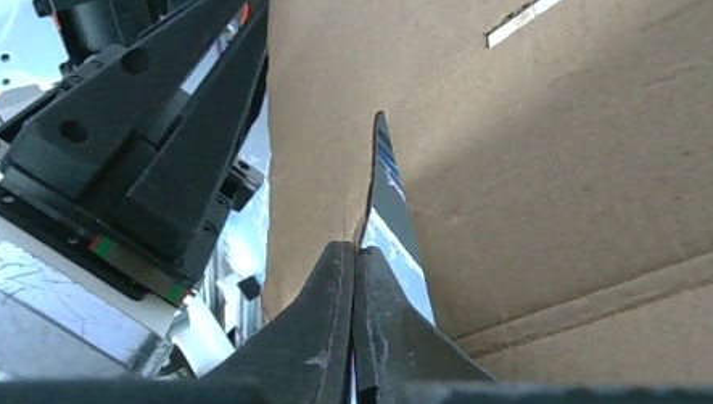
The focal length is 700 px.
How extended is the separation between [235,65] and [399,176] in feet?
0.25

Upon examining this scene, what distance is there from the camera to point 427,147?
0.17 m

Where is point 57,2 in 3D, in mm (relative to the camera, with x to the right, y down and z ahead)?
(-195, -130, 445)

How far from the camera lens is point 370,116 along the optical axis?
0.594 feet

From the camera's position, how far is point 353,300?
10.4 cm

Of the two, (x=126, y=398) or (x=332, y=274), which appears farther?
(x=332, y=274)

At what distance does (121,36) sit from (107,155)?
32.2cm

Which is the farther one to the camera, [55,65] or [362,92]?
[55,65]

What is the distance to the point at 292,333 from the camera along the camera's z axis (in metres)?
0.09

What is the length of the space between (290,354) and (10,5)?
435 mm

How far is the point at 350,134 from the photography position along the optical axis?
186mm

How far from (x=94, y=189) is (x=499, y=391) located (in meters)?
0.17

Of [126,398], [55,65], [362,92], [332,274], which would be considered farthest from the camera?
[55,65]

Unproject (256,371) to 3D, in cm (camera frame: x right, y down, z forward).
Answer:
(-1.1, 1.8, 7.8)

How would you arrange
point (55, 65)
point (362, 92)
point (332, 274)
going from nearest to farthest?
1. point (332, 274)
2. point (362, 92)
3. point (55, 65)

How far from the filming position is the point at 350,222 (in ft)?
0.60

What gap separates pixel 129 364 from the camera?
0.16 meters

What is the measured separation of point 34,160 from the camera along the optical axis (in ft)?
0.59

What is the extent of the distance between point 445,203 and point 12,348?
0.319ft

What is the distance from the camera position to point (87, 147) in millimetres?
184

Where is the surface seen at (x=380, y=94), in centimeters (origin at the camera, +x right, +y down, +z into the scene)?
(0.6, -2.8, 18.1)

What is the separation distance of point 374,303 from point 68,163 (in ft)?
0.37
